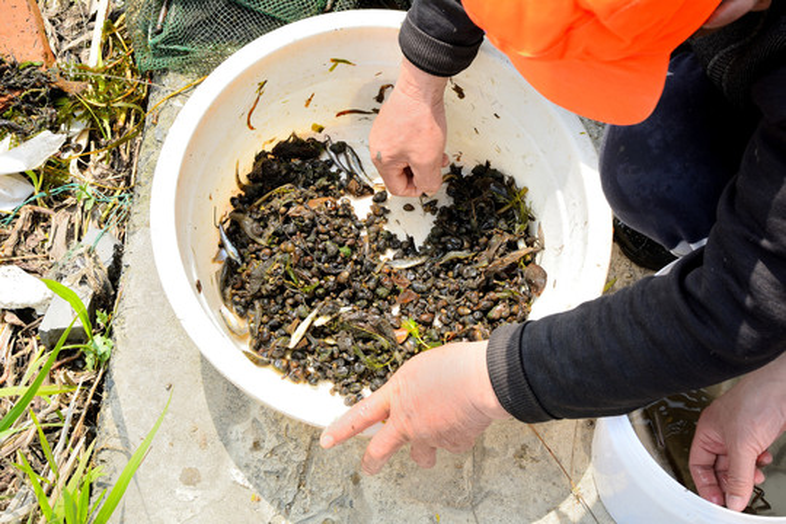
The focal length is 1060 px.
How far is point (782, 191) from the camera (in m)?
0.855
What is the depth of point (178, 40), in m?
1.448
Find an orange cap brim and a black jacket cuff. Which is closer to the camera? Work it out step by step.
Orange cap brim: at (600, 86), depth ~ 89.8 cm
Black jacket cuff: at (513, 374), depth ~ 99.2 cm
Depths: 89.8 < 99.2
Closer: orange cap brim
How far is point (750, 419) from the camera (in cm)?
105.4
